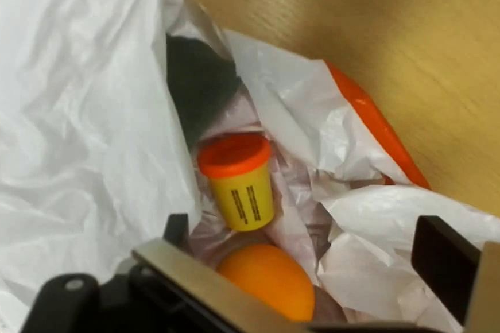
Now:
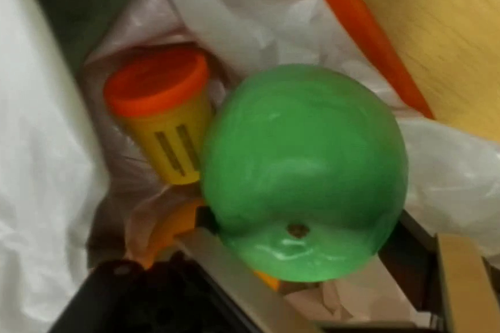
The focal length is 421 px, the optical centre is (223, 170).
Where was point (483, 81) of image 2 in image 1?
[473, 170]
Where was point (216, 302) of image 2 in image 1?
on the gripper
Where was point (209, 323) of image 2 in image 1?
on the gripper
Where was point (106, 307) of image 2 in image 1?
on the gripper
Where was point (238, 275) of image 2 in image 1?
on the gripper
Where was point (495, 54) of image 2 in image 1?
[481, 151]
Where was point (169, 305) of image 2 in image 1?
on the gripper
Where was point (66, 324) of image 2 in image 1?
on the gripper
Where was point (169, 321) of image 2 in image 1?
on the gripper
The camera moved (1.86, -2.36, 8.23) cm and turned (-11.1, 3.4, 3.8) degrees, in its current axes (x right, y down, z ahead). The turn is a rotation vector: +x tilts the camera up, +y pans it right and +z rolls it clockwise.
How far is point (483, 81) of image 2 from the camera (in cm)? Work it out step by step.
In image 1: (473, 170)
Lens distortion: small
Corrected for the turn = (473, 170) rotated by (11.1, -3.4, -3.8) degrees = (442, 73)
Parallax in x = 442 - 483 = -41 px
Pixels from centre = 442 - 223 = 219 px
Depth = (focal length × move right - pixels from centre × move ahead) / parallax = (421 × 1.86 - 219 × 8.23) / (-41) = (783.06 - 1802.37) / (-41) = -1019.31 / (-41) = 24.9 cm
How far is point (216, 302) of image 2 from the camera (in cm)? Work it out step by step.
In image 1: it moves with the camera, so can't triangulate
Depth ≈ 9.6 cm
